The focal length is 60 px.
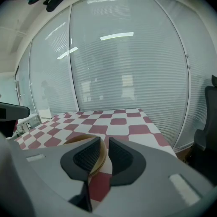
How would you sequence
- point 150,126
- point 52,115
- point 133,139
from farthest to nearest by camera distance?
1. point 52,115
2. point 150,126
3. point 133,139

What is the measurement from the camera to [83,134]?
0.26 metres

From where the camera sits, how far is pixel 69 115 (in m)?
0.50

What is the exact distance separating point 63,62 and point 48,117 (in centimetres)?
60.6

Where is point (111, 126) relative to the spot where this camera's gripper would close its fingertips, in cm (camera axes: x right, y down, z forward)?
(2.5, 3.4, 18.2)

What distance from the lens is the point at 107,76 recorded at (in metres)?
0.45

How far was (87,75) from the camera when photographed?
47.5 centimetres

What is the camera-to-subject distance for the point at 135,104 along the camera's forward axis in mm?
482

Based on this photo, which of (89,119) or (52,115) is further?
(52,115)

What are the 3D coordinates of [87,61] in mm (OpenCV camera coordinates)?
(-169, -379, 438)

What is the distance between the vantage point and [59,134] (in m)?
0.26

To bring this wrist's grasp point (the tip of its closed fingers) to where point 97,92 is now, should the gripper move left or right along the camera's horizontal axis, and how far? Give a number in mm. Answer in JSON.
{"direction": "left", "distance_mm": 78}

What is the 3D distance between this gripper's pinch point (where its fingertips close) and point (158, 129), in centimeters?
23.6

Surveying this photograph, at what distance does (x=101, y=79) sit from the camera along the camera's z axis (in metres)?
0.47

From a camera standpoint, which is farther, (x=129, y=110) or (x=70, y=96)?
(x=70, y=96)

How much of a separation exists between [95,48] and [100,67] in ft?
0.55

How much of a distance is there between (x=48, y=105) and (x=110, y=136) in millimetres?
919

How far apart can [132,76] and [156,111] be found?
1.115ft

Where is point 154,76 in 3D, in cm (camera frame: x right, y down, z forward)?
(33.7, -23.7, 38.6)

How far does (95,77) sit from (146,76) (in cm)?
38.2

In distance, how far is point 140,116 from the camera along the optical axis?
0.34 m

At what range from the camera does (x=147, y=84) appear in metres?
0.41

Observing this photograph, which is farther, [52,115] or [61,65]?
[52,115]

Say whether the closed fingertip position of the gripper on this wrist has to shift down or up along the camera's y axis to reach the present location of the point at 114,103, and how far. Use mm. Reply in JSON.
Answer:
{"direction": "up", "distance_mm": 94}

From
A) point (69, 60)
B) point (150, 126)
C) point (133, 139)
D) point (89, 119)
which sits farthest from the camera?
point (69, 60)

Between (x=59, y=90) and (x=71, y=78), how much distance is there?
21.5cm

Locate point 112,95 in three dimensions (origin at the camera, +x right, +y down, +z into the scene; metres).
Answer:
(0.028, -0.101, 0.493)
